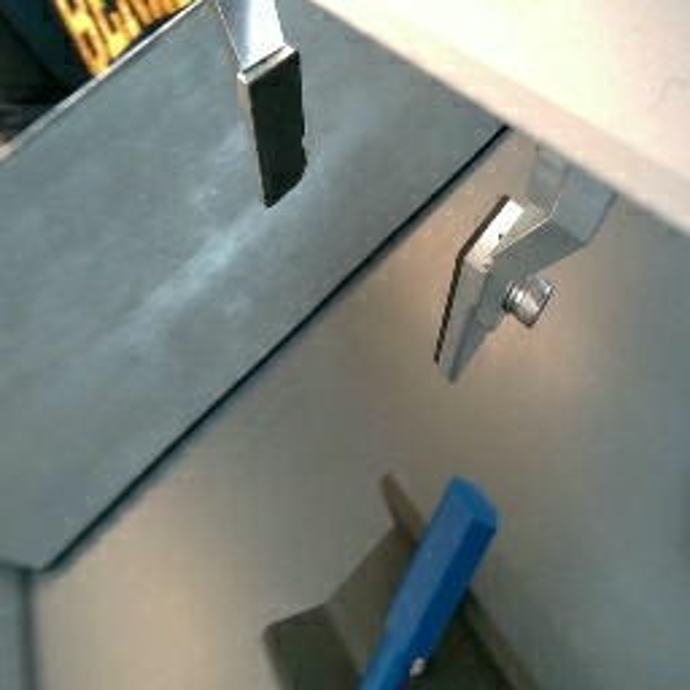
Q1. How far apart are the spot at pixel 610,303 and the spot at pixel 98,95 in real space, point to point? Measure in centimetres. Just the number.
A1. 38.5

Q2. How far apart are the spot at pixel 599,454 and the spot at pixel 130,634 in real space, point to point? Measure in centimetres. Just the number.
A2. 29.3

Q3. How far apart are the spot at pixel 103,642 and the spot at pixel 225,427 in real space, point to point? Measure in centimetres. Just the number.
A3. 12.7

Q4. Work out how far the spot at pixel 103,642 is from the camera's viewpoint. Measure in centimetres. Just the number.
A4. 26.6

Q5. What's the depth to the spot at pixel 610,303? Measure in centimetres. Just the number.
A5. 27.3

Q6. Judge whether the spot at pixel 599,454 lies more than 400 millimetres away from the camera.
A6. no

